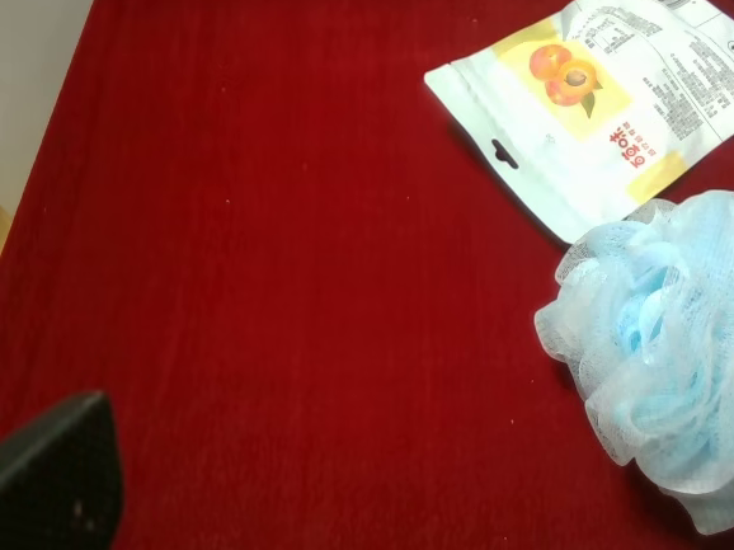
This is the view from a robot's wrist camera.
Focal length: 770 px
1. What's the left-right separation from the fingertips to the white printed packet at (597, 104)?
0.106m right.
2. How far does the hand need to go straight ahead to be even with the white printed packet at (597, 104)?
Around 0.346m to go.
